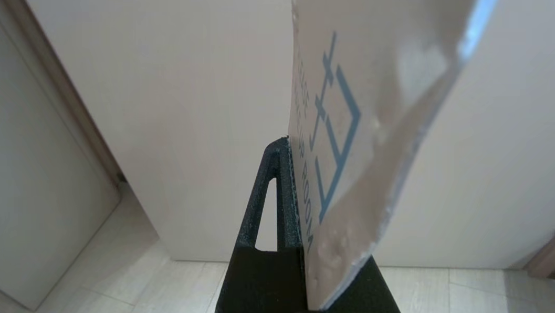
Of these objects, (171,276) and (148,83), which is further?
(171,276)

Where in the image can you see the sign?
(357, 109)

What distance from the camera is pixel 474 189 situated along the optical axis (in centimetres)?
63.7

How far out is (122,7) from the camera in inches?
16.37

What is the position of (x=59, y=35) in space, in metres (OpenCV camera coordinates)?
(-0.298, -0.165, 0.447)

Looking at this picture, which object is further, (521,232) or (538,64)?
(521,232)

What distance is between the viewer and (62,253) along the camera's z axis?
3.099 feet

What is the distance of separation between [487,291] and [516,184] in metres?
0.355

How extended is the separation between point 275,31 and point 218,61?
3.57 inches

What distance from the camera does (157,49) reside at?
0.454 metres

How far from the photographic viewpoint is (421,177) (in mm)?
618

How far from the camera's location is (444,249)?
2.618 ft

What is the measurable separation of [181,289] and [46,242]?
0.402 meters

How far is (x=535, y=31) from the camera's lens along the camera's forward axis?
421mm

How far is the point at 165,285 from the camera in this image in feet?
2.930

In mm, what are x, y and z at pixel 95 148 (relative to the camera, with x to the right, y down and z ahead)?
(-562, -26, 1005)

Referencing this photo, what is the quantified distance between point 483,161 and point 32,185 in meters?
1.005
